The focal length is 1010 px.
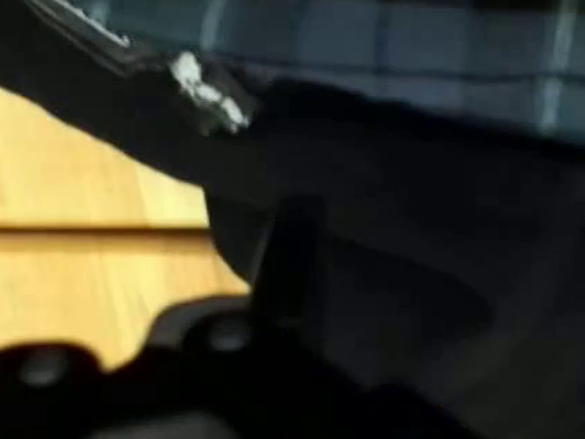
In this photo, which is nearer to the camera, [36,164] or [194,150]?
[194,150]

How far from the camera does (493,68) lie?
23.1 centimetres

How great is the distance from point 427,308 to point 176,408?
16.1 centimetres

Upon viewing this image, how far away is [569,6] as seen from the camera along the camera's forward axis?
0.220 meters

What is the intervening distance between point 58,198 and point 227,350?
260mm

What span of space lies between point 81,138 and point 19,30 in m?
0.049

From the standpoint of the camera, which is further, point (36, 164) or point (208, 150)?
point (36, 164)

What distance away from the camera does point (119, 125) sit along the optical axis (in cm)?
30.5

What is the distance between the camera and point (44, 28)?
0.999 feet

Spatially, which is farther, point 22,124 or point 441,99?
point 22,124

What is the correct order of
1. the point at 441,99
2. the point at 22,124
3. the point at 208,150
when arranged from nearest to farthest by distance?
the point at 441,99
the point at 208,150
the point at 22,124

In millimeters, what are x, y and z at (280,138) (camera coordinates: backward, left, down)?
(-282, 3, -23)

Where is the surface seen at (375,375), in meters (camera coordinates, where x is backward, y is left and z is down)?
(-0.278, -0.023, 0.042)

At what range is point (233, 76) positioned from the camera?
285 mm

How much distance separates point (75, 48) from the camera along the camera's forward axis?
0.994ft

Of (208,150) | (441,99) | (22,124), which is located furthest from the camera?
(22,124)

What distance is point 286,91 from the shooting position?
0.932 feet

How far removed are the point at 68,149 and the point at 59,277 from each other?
2.08 inches

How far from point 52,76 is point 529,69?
15.1 centimetres

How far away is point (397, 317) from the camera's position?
27.3 cm

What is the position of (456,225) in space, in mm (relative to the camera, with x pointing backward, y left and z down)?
(-260, -43, 1)

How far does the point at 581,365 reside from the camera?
0.966 ft
